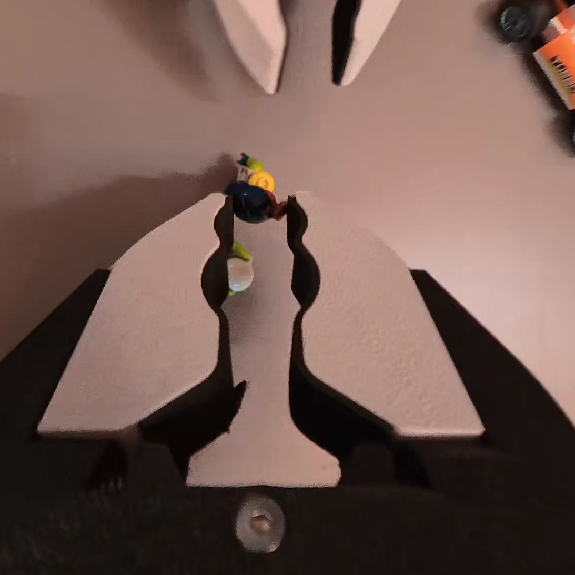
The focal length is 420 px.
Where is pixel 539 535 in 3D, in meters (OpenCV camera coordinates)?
(0.030, 0.029, 0.059)

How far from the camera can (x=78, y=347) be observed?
7.6cm

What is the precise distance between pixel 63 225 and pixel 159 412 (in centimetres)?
15.5

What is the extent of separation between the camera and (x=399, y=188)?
200 mm

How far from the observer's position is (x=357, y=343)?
0.08 meters

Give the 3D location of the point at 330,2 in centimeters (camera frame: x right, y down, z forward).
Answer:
(2.0, -13.5, 18.3)

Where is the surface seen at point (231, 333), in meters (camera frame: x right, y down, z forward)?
(-0.027, 0.019, 0.203)

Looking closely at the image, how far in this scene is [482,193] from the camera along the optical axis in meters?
0.20

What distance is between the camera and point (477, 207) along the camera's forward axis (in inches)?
8.08

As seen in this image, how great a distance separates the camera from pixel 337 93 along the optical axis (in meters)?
0.19

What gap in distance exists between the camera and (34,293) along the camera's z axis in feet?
0.63

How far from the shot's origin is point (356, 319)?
85 millimetres

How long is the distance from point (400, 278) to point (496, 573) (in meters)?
0.05

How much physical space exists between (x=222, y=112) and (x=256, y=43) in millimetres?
66

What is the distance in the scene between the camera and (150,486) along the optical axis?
2.34 inches
